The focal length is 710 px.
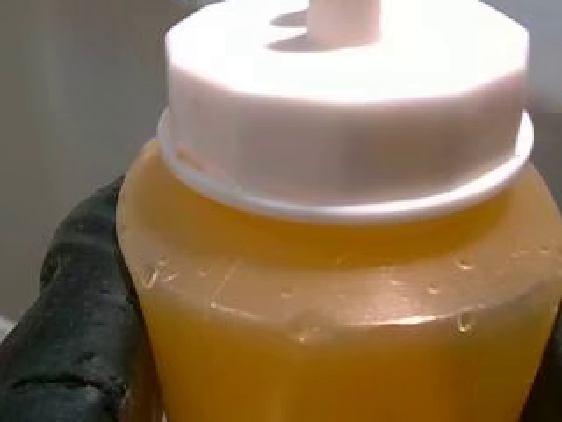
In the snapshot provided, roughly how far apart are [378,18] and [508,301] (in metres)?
0.027

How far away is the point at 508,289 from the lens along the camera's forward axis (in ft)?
0.199

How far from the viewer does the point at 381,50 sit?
0.062m

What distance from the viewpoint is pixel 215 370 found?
62 millimetres

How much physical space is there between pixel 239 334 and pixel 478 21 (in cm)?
3.8

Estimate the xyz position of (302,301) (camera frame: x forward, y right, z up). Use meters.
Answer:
(0.058, 0.002, -0.007)

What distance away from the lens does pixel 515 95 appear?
0.205 ft

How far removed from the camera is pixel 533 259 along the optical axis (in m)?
0.064

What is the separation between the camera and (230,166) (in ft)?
0.200

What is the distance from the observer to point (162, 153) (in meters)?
0.067

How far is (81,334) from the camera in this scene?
0.198ft

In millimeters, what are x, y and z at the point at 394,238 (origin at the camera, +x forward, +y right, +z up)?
(60, 9, -2)

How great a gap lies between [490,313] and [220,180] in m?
0.025

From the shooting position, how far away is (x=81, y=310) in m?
0.062

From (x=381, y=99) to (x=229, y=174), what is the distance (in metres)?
0.015

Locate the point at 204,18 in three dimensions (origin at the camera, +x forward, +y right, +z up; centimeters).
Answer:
(7.1, -0.8, 1.9)

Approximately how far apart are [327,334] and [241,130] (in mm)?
18
